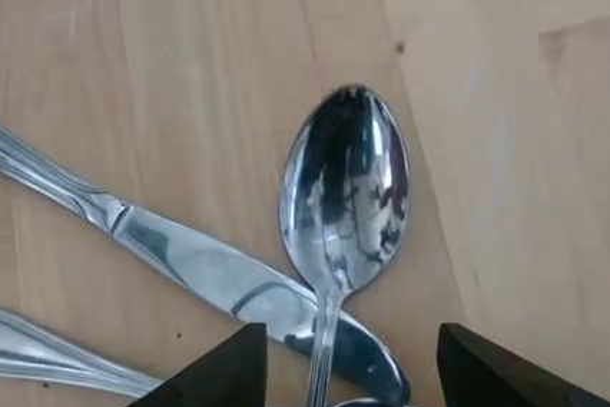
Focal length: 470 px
> If the knife @ (153, 251) tows the spoon @ (345, 188) behind it, which way is the pair heading in the image, right or left?
A. left B. right
A.
> After turning this image a quarter turn counterclockwise, is the spoon @ (345, 188) below or above the knife @ (153, 251)?
A. below B. above
B.
